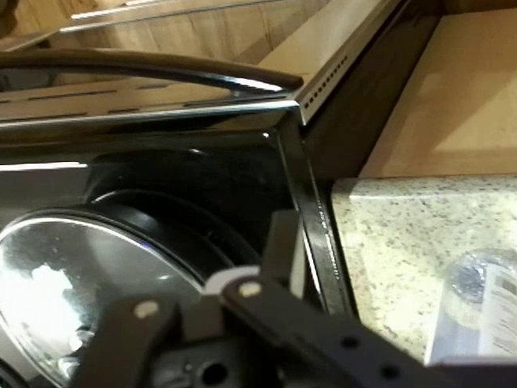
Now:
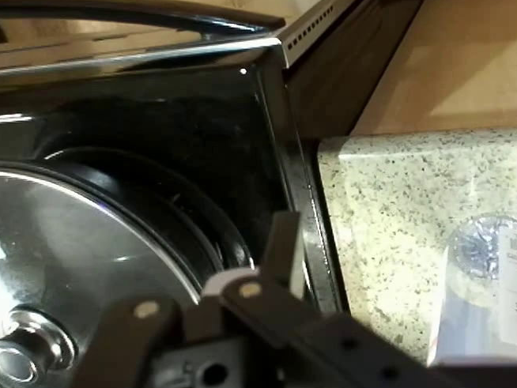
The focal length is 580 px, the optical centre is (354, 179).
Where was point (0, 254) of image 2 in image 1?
[68, 285]
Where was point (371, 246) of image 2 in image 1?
[379, 273]
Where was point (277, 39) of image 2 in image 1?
[295, 101]
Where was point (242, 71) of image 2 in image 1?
[265, 135]
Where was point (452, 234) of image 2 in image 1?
[449, 265]
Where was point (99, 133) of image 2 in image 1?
[145, 178]
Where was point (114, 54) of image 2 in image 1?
[157, 107]
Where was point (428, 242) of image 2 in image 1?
[429, 272]
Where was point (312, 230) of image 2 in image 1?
[326, 261]
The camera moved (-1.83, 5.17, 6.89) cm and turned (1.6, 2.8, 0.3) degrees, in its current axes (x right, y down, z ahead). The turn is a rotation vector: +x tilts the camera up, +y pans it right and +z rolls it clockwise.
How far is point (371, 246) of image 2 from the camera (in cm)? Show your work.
Same point in image 1: (379, 273)
Lens distortion: small
Without the rotation = (379, 273) rotated by (-1.6, -2.8, -0.3) degrees = (351, 290)
Parallax in y = 290 - 246 = 44 px
Pixels from centre = 290 - 179 = 111 px
Depth = (focal length * move down - pixels from centre * move ahead) / parallax = (580 * 5.17 - 111 * 6.89) / 44 = (2998.6 - 764.79) / 44 = 2233.81 / 44 = 50.8 cm
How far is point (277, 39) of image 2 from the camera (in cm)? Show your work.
Same point in image 1: (295, 101)
Lens distortion: small
Without the rotation = (295, 101) rotated by (-1.6, -2.8, -0.3) degrees = (266, 117)
Parallax in y = 117 - 39 = 78 px
Pixels from centre = 117 - 179 = -62 px
Depth = (focal length * move down - pixels from centre * move ahead) / parallax = (580 * 5.17 - (-62) * 6.89) / 78 = (2998.6 - (-427.18)) / 78 = 3425.78 / 78 = 43.9 cm
